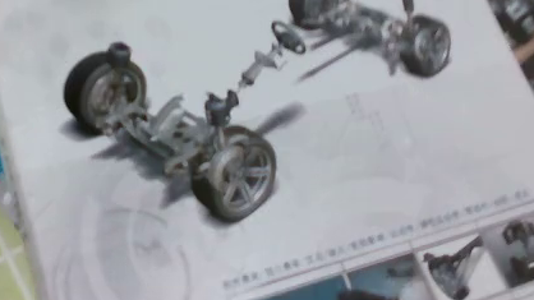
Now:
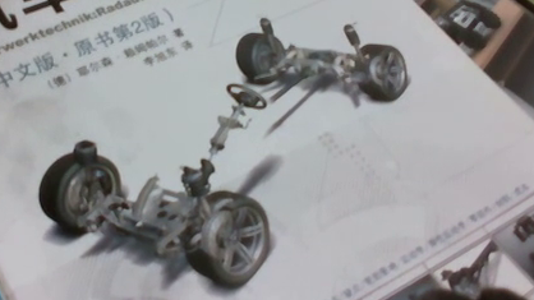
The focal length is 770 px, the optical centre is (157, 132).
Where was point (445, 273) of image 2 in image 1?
[427, 256]
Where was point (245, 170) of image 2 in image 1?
[268, 111]
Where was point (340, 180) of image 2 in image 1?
[354, 144]
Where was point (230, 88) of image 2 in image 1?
[274, 25]
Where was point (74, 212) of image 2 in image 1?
[94, 111]
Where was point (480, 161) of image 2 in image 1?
[491, 158]
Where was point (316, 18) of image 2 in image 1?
out of view
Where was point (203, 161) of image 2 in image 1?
[230, 92]
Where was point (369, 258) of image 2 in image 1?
[361, 225]
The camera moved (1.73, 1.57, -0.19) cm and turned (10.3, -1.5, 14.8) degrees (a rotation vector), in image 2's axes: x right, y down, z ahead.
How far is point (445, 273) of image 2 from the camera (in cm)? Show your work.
Same point in image 1: (427, 256)
Lens distortion: small
Without the rotation = (427, 256) rotated by (-10.3, 1.5, -14.8) degrees = (503, 323)
Parallax in x = 503 - 445 = 58 px
Pixels from centre = 503 - 157 = 346 px
Depth = (focal length * move right - pixels from centre * move ahead) / parallax = (770 * 1.73 - 346 * (-0.19)) / 58 = (1332.1 - (-65.74)) / 58 = 1397.84 / 58 = 24.1 cm
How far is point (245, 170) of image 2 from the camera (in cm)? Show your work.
Same point in image 1: (268, 111)
Lens distortion: small
Without the rotation = (268, 111) rotated by (-10.3, 1.5, -14.8) degrees = (298, 218)
Parallax in x = 298 - 245 = 53 px
Pixels from centre = 298 - 157 = 141 px
Depth = (focal length * move right - pixels from centre * move ahead) / parallax = (770 * 1.73 - 141 * (-0.19)) / 53 = (1332.1 - (-26.79)) / 53 = 1358.89 / 53 = 25.6 cm
